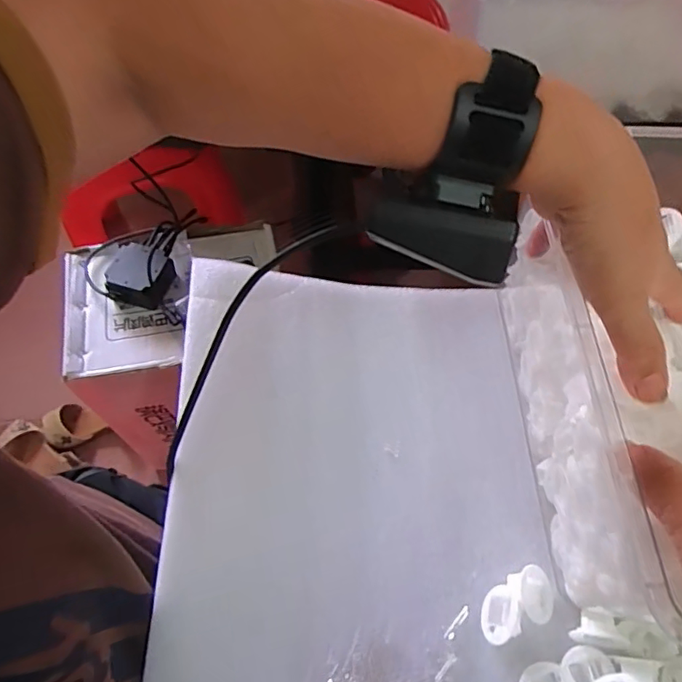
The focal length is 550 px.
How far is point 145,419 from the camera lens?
0.884m

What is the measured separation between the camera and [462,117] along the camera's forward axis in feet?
0.741

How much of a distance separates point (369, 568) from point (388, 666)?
0.055 metres

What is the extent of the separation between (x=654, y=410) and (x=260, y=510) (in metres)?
0.238

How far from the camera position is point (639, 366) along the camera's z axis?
0.884 ft

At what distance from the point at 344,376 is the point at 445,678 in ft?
0.664

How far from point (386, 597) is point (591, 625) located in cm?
12.1

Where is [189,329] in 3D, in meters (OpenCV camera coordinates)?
(-0.107, -0.008, 0.387)

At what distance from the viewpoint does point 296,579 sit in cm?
34.5

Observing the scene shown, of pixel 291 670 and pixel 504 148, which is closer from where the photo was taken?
pixel 504 148

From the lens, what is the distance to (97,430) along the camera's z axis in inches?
44.40

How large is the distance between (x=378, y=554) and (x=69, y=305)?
0.638m

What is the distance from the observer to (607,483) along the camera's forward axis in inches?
10.92

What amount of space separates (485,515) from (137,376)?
547mm

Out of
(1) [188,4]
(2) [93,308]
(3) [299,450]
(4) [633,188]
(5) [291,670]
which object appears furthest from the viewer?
(2) [93,308]

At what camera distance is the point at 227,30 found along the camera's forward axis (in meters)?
0.218

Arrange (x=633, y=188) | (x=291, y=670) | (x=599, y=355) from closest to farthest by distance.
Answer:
(x=633, y=188)
(x=599, y=355)
(x=291, y=670)

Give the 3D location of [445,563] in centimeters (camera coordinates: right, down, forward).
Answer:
(6.9, 14.6, 36.0)

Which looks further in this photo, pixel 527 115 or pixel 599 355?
pixel 599 355

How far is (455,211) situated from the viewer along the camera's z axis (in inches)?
10.09

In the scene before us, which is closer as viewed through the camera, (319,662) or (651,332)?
(651,332)

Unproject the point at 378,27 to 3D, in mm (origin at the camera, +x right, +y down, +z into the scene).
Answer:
(15, -126, 220)

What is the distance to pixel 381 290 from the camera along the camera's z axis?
1.491 feet
